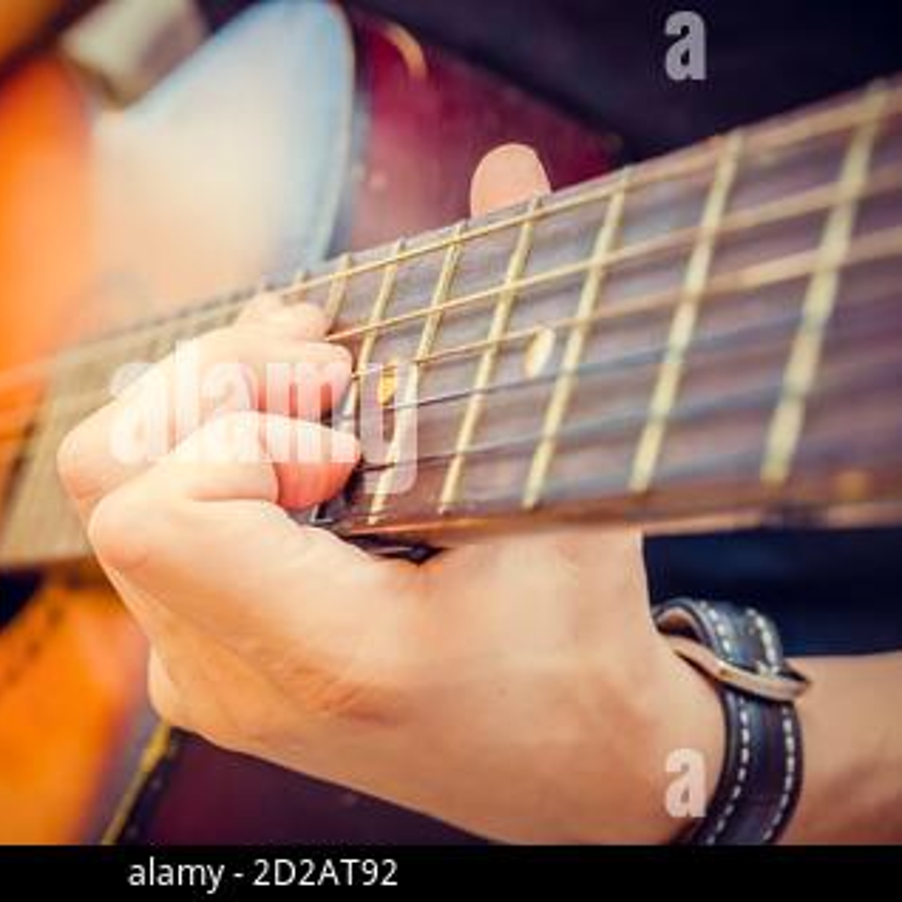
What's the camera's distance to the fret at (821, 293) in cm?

The estimated depth of the fret at (821, 293) from the camera is 25.1 cm.

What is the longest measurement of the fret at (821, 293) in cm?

The actual length of the fret at (821, 293) is close to 4.6 cm.

